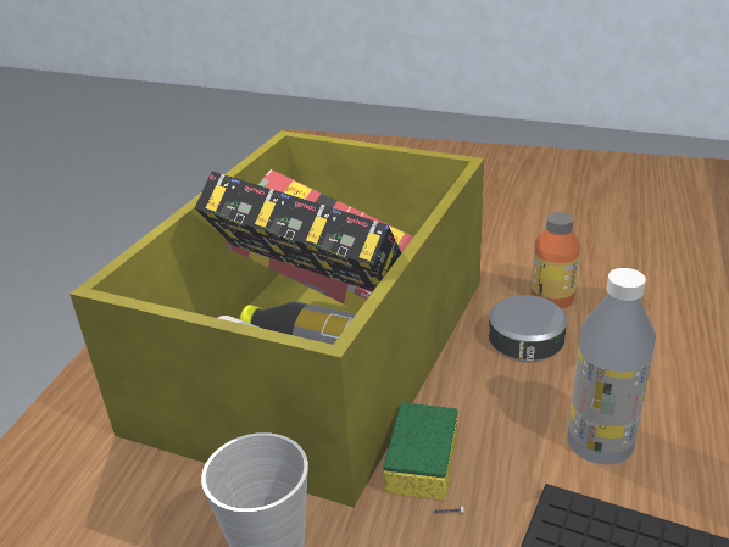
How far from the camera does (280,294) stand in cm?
98.0

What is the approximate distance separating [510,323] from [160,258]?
0.371 m

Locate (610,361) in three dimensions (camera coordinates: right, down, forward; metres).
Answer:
(0.207, 0.074, 0.656)

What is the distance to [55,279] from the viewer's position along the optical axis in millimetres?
2554

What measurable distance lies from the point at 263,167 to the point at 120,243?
6.333 feet

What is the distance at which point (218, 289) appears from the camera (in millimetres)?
894

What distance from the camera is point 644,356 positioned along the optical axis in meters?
0.654

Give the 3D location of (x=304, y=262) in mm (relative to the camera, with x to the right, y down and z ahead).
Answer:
(-59, -11, 779)

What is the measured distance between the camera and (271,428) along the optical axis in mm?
682

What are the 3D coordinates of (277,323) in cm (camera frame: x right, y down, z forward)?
(-9.3, 5.3, 84.4)

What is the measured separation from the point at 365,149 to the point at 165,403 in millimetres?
384

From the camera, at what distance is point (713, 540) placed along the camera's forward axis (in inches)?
24.58

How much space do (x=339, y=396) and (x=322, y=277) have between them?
0.216 m

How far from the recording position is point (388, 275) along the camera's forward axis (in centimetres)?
69.5

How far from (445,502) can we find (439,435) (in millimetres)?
59

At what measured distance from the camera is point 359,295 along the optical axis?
81.3 cm

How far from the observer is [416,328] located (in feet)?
2.520

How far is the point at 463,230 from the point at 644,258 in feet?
0.964
